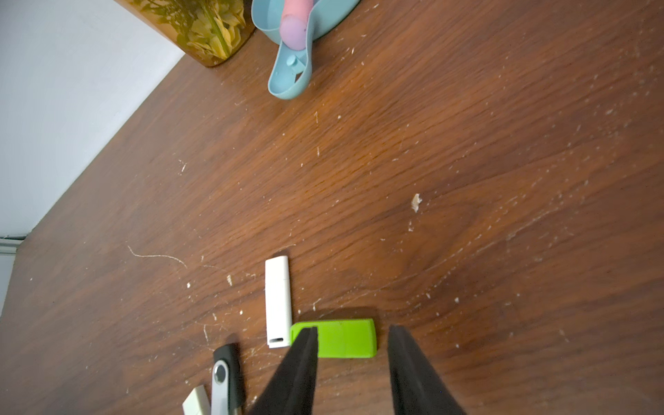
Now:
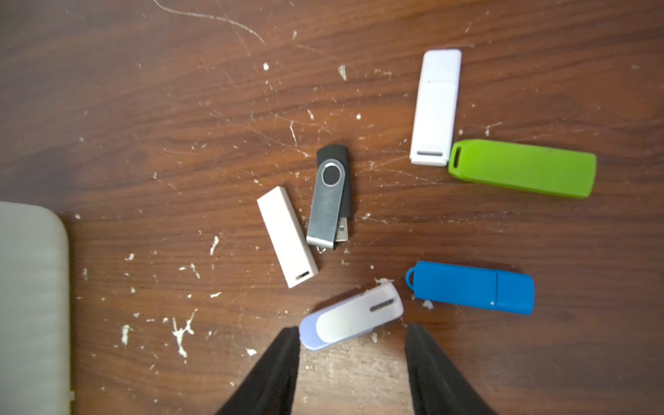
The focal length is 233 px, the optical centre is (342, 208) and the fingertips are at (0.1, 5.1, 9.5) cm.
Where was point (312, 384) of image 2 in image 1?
out of view
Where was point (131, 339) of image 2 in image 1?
out of view
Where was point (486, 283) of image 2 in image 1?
out of view
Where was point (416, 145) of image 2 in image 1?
[268, 335]
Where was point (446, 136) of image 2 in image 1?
[285, 323]
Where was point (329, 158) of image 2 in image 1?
[218, 359]
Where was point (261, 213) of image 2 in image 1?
[184, 414]
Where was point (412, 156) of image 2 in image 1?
[268, 343]
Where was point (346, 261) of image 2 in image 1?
out of view
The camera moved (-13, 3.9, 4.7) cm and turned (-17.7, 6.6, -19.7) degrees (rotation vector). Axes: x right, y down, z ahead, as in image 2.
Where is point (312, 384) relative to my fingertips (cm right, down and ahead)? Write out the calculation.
Match in image 1: out of view, so can't triangulate
Depth ≈ 13.8 cm
Right of the camera ≈ -1.8 cm
Down from the camera ≈ 9.7 cm
From the fingertips = (right, down, depth) - fingertips = (-1.8, 9.7, 13.8) - (0.1, 5.1, 9.5) = (-1.9, 4.6, 4.3) cm
Between the fingers? no
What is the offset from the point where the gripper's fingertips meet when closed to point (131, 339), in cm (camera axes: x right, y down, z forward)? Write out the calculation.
Match in image 1: out of view, so can't triangulate
Depth ≈ 18.6 cm
Right of the camera ≈ -17.0 cm
Down from the camera ≈ 9.8 cm
From the fingertips = (right, down, depth) - fingertips = (-17.0, 9.8, 18.6) - (0.1, 5.1, 9.5) = (-17.1, 4.7, 9.1) cm
Between the fingers? no
